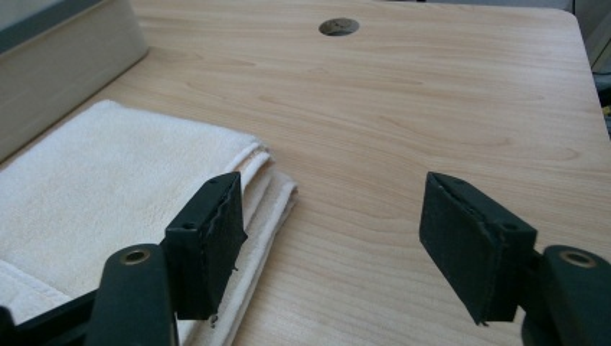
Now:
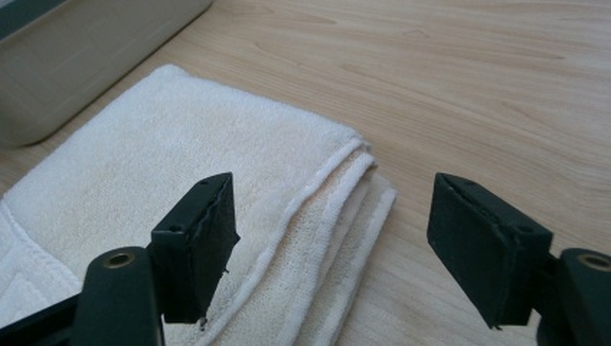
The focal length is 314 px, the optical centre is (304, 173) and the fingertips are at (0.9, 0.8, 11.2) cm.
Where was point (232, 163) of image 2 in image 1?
[161, 169]
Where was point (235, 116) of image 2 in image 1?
[163, 133]
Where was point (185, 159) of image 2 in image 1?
[120, 170]
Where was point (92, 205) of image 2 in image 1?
[36, 212]
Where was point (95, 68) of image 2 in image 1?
[34, 109]
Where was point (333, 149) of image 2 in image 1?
[238, 150]
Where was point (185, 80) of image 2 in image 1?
[120, 110]
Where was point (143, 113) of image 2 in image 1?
[83, 137]
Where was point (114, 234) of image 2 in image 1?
[57, 233]
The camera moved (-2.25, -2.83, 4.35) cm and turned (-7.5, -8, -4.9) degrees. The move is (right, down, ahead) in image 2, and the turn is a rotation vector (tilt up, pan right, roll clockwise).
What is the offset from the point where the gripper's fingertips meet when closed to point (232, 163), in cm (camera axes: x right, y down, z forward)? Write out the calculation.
Match in image 1: (161, 169)
Lens distortion: small
Without the rotation = (161, 169) rotated by (7.5, 8, 4.9) degrees = (212, 119)
Shift in y = 119 - 163 = -44 px
Pixels from centre = 119 - 173 = -54 px
Depth = (focal length * move down - pixels from centre * move ahead) / shift = (314 * (-2.83) - (-54) * 4.35) / (-44) = (-888.62 - (-234.9)) / (-44) = -653.72 / (-44) = 14.9 cm
Right of the camera = (x - centre x) * depth / focal length = (232 - 304) * 14.9 / 314 = -3.4 cm
Down from the camera = (y - centre y) * depth / focal length = (163 - 173) * 14.9 / 314 = -0.5 cm
From the fingertips = (right, down, depth) - fingertips = (-3.4, -0.5, 14.9) - (0.9, 0.8, 11.2) = (-4.3, -1.3, 3.7) cm
Between the fingers? no
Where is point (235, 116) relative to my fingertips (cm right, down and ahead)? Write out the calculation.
Match in image 1: (163, 133)
Lens distortion: small
Without the rotation = (163, 133) rotated by (7.5, 8, 4.9) degrees = (215, 83)
Shift in y = 83 - 116 = -33 px
Pixels from centre = 83 - 173 = -90 px
Depth = (focal length * move down - pixels from centre * move ahead) / shift = (314 * (-2.83) - (-90) * 4.35) / (-33) = (-888.62 - (-391.5)) / (-33) = -497.12 / (-33) = 15.1 cm
Right of the camera = (x - centre x) * depth / focal length = (235 - 304) * 15.1 / 314 = -3.3 cm
Down from the camera = (y - centre y) * depth / focal length = (116 - 173) * 15.1 / 314 = -2.7 cm
From the fingertips = (right, down, depth) - fingertips = (-3.3, -2.7, 15.1) - (0.9, 0.8, 11.2) = (-4.2, -3.5, 3.9) cm
Between the fingers? no
